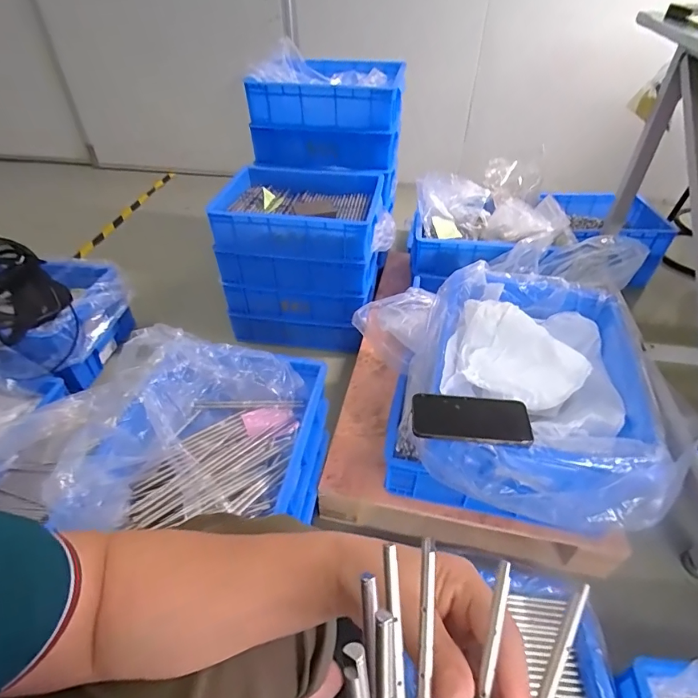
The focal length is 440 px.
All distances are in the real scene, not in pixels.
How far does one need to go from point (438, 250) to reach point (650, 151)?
650 millimetres

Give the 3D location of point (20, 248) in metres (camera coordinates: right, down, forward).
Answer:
(-0.807, -0.246, 1.071)

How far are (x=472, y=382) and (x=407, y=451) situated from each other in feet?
0.65

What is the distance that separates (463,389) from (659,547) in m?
0.60

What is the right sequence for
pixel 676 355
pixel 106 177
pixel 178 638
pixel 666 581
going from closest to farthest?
pixel 178 638, pixel 666 581, pixel 676 355, pixel 106 177

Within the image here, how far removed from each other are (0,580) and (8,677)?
0.07 m

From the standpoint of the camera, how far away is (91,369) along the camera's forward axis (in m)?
1.16

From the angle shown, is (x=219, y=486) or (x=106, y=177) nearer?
(x=219, y=486)

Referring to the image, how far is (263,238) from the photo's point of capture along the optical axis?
3.494 feet

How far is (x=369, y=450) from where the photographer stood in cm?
87.9

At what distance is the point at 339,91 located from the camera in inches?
42.33

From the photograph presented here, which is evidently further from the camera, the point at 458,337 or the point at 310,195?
the point at 310,195

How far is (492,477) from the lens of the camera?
0.63 meters

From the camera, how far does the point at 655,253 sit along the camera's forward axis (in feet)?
4.73

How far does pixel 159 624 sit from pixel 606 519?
0.55 m

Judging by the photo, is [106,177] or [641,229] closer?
[641,229]

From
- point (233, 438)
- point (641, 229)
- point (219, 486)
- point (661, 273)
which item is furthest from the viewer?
point (661, 273)

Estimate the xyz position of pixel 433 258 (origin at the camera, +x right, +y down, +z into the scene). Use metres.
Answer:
(0.220, -0.237, 1.140)

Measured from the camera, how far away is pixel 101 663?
0.30 meters

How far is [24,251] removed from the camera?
3.530 feet

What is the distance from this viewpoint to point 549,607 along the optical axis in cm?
69.5

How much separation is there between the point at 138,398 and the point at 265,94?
0.80 meters

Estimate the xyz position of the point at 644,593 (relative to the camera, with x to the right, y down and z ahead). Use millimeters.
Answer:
(578, 478, 851)
